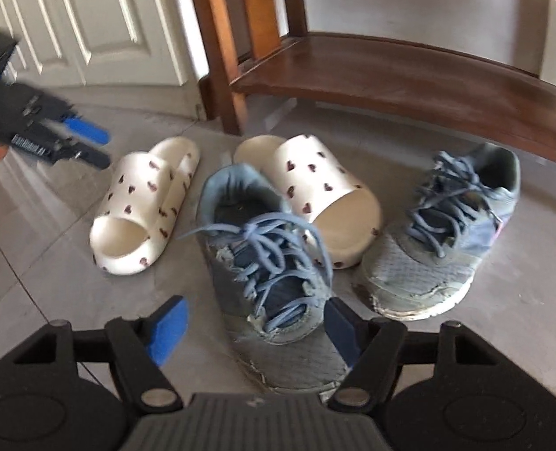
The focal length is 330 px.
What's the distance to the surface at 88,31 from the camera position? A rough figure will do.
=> 0.56 m
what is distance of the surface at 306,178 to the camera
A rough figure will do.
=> 0.32 m
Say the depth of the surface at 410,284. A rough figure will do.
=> 0.25 m
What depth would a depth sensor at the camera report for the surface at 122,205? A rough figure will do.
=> 0.34 m
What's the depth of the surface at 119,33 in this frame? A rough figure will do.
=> 0.52 m
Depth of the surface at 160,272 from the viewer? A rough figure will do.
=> 0.35 m
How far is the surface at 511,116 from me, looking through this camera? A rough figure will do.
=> 0.32 m
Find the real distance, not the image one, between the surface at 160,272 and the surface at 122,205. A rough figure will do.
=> 0.09 m
